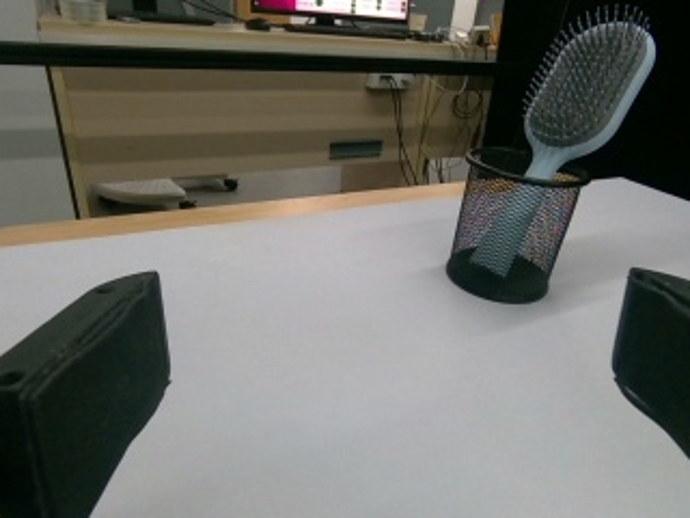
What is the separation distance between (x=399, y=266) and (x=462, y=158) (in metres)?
1.619

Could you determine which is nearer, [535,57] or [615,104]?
[615,104]

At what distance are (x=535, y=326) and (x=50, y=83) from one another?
1304 millimetres

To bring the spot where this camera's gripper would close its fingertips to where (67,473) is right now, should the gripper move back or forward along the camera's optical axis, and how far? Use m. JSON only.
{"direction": "back", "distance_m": 0.053}

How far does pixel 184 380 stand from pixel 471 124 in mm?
1773

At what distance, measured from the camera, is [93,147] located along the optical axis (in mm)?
1299

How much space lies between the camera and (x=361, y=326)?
1.031ft

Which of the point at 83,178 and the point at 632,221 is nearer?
the point at 632,221

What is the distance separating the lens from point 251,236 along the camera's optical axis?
42.4 cm

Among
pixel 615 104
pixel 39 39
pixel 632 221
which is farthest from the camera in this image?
pixel 39 39

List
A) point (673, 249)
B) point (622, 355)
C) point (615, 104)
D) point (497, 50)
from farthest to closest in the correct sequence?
point (497, 50) > point (673, 249) > point (615, 104) > point (622, 355)

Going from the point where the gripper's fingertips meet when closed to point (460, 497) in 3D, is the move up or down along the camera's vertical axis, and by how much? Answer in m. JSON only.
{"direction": "down", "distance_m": 0.098}

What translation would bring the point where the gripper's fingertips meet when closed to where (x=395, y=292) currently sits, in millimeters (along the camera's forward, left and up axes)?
(244, -30, -18)

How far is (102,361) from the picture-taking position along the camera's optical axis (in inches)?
2.70

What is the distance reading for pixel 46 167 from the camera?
123.1 cm

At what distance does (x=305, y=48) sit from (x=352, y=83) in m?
0.212

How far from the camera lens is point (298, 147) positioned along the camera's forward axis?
1583mm

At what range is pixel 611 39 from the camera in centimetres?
34.5

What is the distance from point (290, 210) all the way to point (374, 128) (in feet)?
3.960

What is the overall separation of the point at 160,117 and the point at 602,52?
1254 mm

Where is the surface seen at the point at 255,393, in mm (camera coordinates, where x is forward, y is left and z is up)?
(252, 48, -73)

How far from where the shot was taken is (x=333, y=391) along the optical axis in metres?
0.259

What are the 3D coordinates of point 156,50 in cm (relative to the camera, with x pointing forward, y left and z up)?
(97.8, 39.8, 43.8)

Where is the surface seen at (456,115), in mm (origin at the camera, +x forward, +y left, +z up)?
(1780, -422, 545)

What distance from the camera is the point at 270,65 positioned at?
109.7 centimetres

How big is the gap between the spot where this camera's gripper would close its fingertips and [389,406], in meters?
0.156
